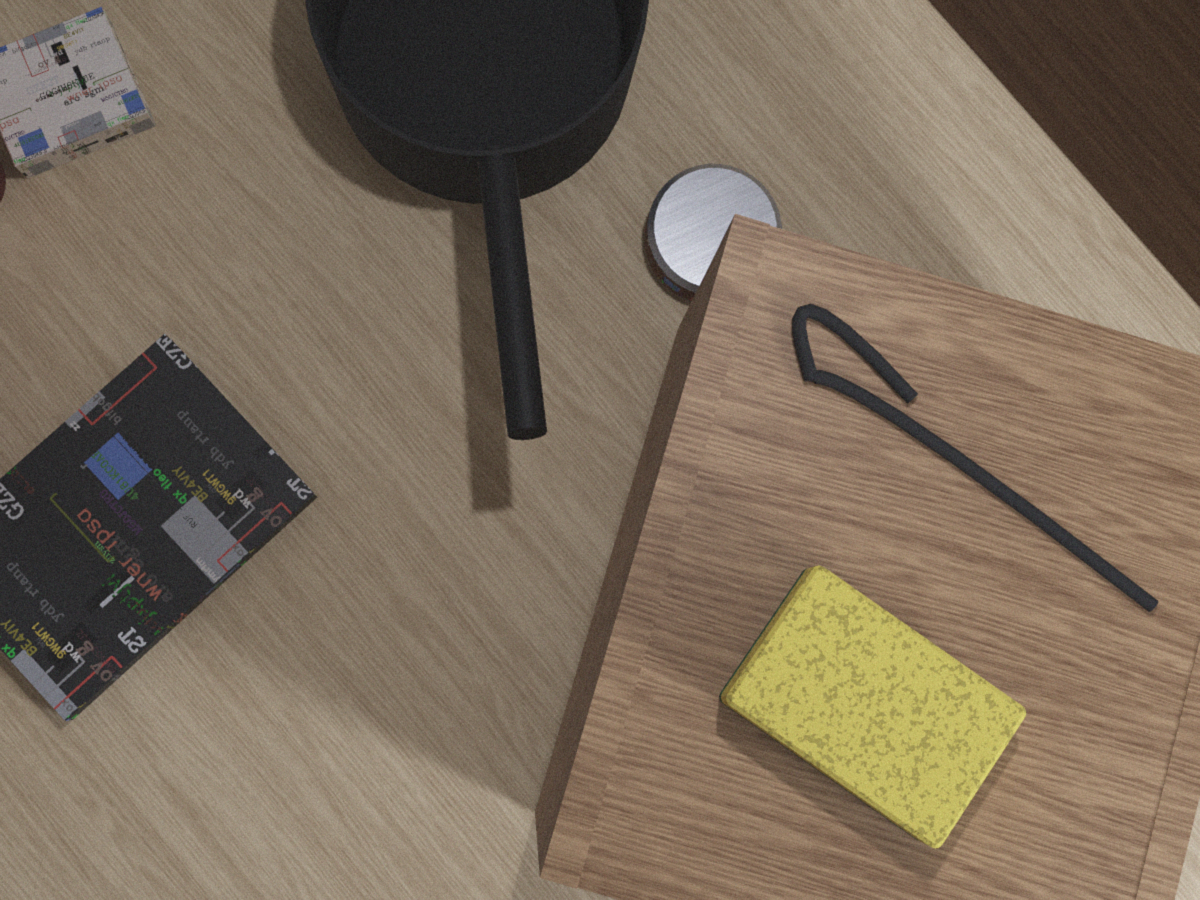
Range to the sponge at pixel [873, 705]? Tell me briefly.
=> Depth: 717 millimetres.
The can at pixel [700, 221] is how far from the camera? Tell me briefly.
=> Estimated at 1028 millimetres.
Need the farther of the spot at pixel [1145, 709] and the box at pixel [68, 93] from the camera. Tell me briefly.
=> the box at pixel [68, 93]
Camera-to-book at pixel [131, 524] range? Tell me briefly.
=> Somewhere near 1007 millimetres.
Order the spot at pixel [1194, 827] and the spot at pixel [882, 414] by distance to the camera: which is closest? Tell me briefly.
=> The spot at pixel [882, 414] is closest.
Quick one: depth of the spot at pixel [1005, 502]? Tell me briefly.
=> It's about 756 millimetres away.
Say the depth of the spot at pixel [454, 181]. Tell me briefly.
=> I'd estimate 1008 millimetres.
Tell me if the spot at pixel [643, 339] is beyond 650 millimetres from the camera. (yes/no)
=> Yes.
